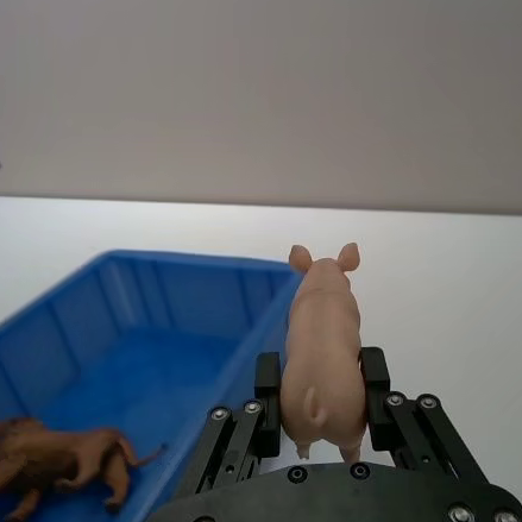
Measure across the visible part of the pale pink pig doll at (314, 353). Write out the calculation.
Actual size: about 2.6 cm
Edges: (284, 354), (358, 352)
Size in pixels = sqrt((358 - 284)^2 + (354 - 352)^2) = 74 px
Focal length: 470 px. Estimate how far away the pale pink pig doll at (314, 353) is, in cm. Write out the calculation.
Depth = focal length * actual size / size in pixels = 470 * 2.6 / 74 = 16.5 cm
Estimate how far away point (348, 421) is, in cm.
15.0
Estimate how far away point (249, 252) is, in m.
0.502
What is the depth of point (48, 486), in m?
0.255
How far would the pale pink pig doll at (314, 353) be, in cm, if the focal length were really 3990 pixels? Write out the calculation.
Depth = focal length * actual size / size in pixels = 3990 * 2.6 / 74 = 140.2 cm
